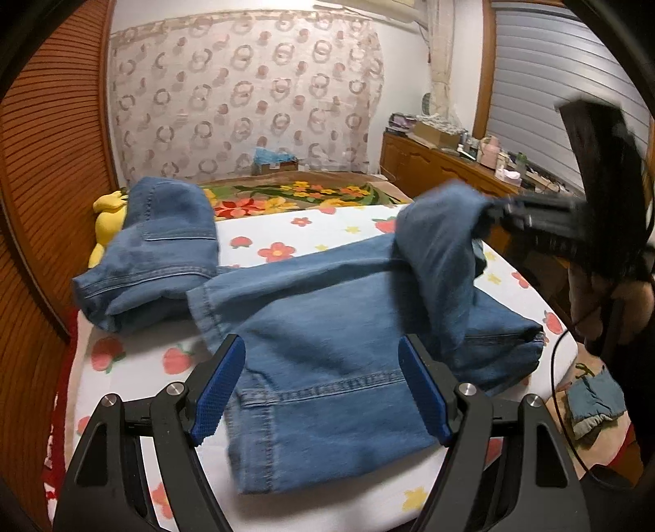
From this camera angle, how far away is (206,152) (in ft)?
5.470

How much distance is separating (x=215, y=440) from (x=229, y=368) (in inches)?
4.81

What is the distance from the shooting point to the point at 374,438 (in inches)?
5.56

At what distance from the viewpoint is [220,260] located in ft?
1.085

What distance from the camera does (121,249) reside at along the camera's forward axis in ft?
0.704

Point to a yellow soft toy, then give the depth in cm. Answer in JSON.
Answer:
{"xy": [107, 222], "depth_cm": 64.2}

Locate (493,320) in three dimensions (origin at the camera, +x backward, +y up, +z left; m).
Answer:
(-0.207, -0.045, -0.170)

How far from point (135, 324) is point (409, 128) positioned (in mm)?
2217

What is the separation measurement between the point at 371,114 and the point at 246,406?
2306 millimetres

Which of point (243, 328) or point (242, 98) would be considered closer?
point (243, 328)

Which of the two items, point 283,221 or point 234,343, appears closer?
point 234,343

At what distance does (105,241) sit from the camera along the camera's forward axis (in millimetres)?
663

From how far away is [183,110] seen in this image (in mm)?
1390

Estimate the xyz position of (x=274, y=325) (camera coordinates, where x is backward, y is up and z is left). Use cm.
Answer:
(-21.3, -4.3, 4.1)

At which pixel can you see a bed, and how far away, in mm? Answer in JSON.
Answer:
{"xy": [287, 233], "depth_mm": 395}

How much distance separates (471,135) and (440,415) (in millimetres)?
2203

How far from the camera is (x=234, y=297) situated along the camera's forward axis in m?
0.211

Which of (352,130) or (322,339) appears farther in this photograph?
(352,130)

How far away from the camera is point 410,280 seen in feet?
0.891

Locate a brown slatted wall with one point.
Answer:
(49, 163)
